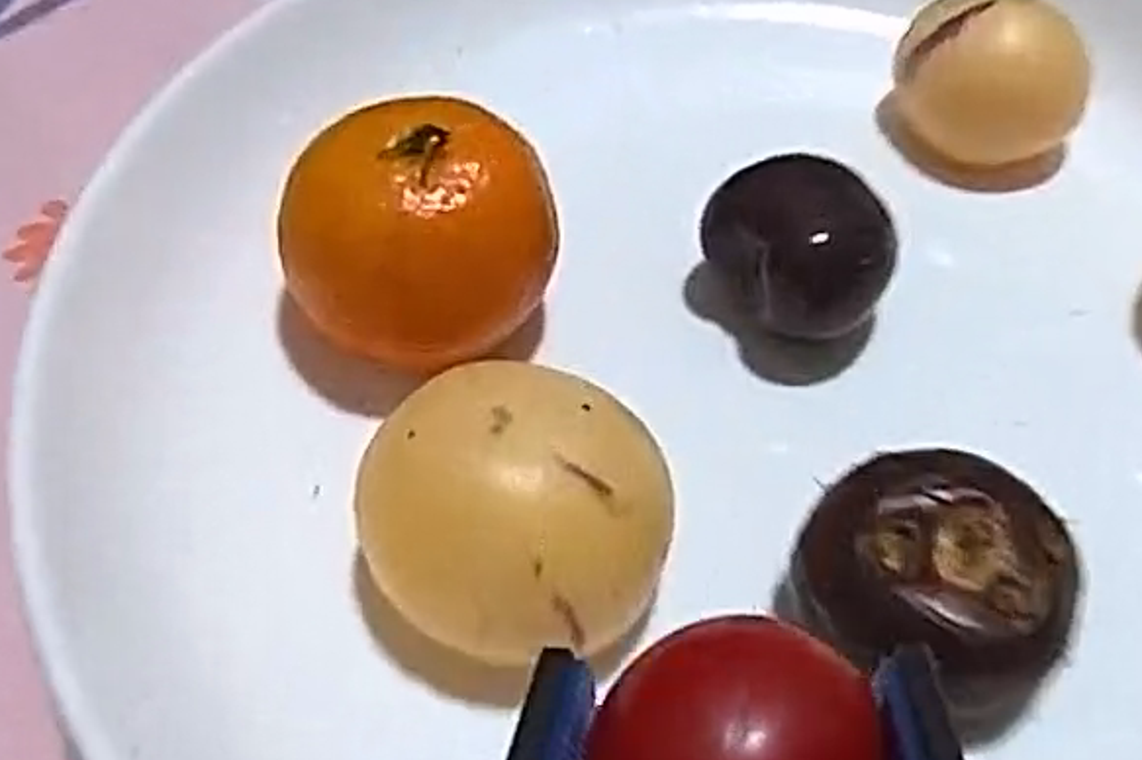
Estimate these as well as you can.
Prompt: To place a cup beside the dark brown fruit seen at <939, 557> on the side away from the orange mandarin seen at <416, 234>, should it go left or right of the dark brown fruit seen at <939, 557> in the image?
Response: Right

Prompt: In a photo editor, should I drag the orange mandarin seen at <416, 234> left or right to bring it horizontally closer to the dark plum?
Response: Right

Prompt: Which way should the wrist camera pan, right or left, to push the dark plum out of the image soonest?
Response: Left

